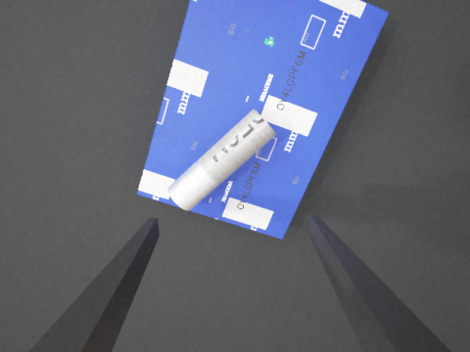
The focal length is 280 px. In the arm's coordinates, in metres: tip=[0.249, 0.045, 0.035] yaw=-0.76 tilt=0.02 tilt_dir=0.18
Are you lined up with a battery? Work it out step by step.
Battery: pixel (221, 160)
Spot straight below the gripper: (232, 194)
Error right in the image ≈ -0.005 m
Error up in the image ≈ 0.027 m
Image right, in the arm's axes = (cos(yaw), sin(yaw)) = (cos(-0.76), sin(-0.76)) = (0.725, -0.689)
Image up, in the arm's axes = (-sin(yaw), cos(yaw)) = (0.689, 0.725)
Move = error right × image right + error up × image up = -0.005 × (0.725, -0.689) + 0.027 × (0.689, 0.725) = (0.015, 0.023) m
Goal = tip + move = (0.249, 0.045) + (0.015, 0.023) = (0.264, 0.068) m
Distance to move = √(0.015² + 0.023²) = 0.027 m
Lined up (within 0.02 m)? 0.027 ≥ 0.02, so no
